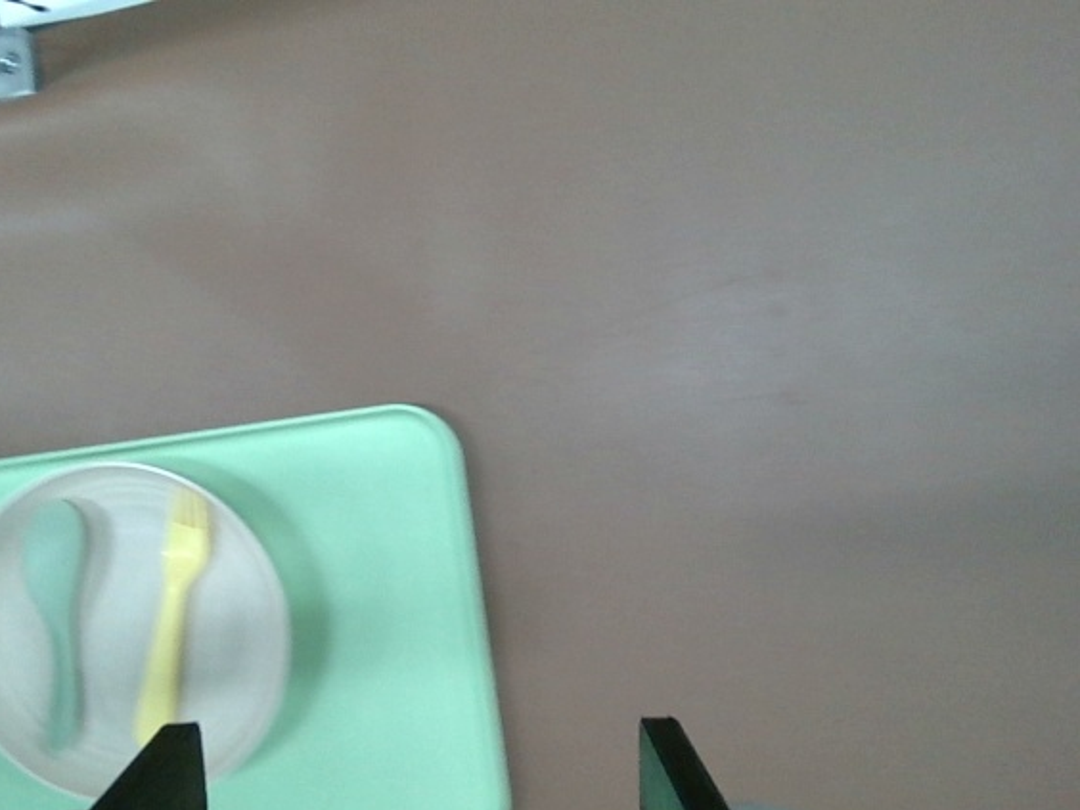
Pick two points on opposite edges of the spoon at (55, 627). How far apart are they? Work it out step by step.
Real size ≈ 14.9 cm
Edge pixels: (55, 500), (55, 751)
Size in the image = 751 - 500 = 251 px
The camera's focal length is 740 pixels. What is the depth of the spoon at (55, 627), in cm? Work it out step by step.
Distance from the camera = focal length * real size / size in the image = 740 * 14.9 / 251 = 43.9 cm
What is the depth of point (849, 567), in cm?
41.7
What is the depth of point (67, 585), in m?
0.426
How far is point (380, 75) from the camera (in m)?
0.417
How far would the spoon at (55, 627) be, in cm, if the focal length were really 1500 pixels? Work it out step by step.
Distance from the camera = focal length * real size / size in the image = 1500 * 14.9 / 251 = 89.0 cm
